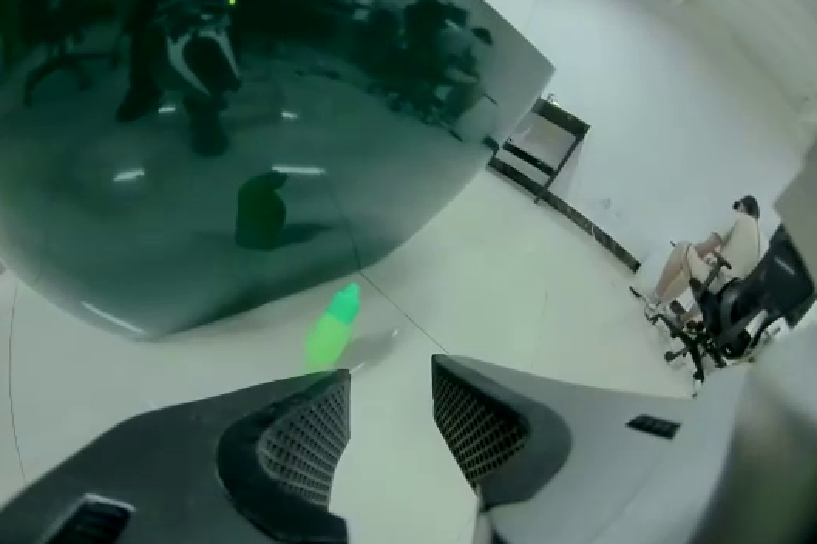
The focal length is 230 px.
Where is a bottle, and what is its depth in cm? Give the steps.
Location: (326, 340)
Edge pixels: (318, 319), (350, 339)
Apparent span = sqrt((350 - 318)^2 + (339 - 319)^2) = 38 px
Physical span: about 4.1 cm
Depth = focal length * physical span / apparent span = 230 * 4.1 / 38 = 24.8 cm
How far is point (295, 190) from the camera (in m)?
0.23
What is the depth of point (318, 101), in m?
0.17
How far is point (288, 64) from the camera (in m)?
0.13
